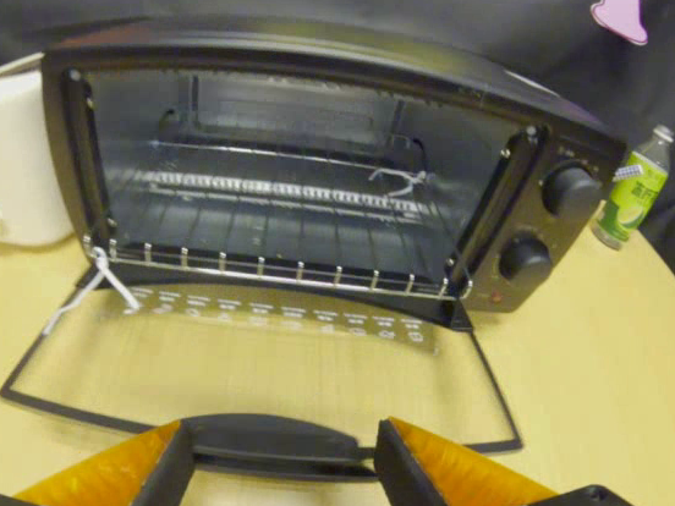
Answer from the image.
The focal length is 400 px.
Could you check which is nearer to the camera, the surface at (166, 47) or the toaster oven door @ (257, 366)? the surface at (166, 47)
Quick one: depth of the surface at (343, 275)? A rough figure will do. ~0.24 m
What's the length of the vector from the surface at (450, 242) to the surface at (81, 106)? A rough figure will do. ~0.24 m
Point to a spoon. not in view
